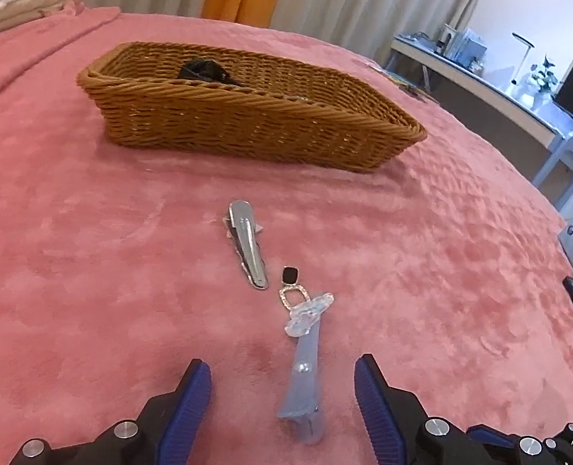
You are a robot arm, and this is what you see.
Q1. closer one? the surface at 386,33 / the surface at 344,363
A1. The surface at 344,363.

Q2. closer one? the surface at 362,68 / the surface at 344,278
A2. The surface at 344,278.

Q3. closer one? the surface at 268,254 / the surface at 119,270
A3. The surface at 119,270.

Q4. How far back from the lens is the surface at 322,214?
A4. About 22.7 centimetres.

Q5. what's the real distance the surface at 119,270 to the surface at 362,68
A5. About 109.1 centimetres.

